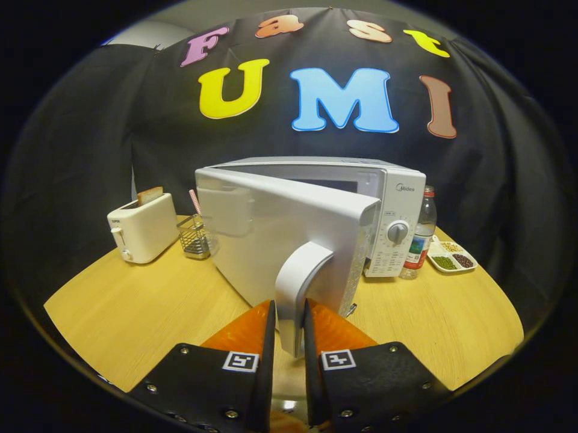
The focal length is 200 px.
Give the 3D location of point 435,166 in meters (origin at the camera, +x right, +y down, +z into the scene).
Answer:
(0.507, -0.205, 0.525)

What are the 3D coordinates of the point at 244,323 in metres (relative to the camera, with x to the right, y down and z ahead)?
(-0.027, 0.074, 0.100)

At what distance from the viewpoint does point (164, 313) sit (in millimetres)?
273

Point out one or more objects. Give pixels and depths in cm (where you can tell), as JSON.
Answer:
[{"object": "microwave door", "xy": [283, 241], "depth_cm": 15.8}, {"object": "small wire basket", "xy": [194, 237]}, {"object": "clear plastic bottle", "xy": [423, 231]}, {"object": "round wooden desk", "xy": [138, 307], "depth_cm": 27.2}, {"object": "white divided dish", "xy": [452, 255], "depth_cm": 39.5}, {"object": "round dial", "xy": [397, 232], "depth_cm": 30.2}]

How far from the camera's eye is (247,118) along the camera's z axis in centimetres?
63.0

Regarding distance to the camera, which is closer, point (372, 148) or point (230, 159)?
point (372, 148)

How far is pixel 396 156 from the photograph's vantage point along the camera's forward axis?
55.3 centimetres

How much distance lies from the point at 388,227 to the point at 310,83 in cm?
59.8

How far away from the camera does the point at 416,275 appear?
350 millimetres

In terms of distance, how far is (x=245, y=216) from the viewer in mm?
202

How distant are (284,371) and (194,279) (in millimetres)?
297

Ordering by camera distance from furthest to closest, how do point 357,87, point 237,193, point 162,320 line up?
point 357,87 → point 162,320 → point 237,193

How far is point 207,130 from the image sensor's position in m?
0.667

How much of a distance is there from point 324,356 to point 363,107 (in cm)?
69.7

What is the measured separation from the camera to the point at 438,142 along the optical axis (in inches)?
19.20

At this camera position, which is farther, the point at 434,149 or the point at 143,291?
the point at 434,149

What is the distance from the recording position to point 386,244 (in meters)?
0.323

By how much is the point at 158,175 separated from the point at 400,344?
1006 millimetres
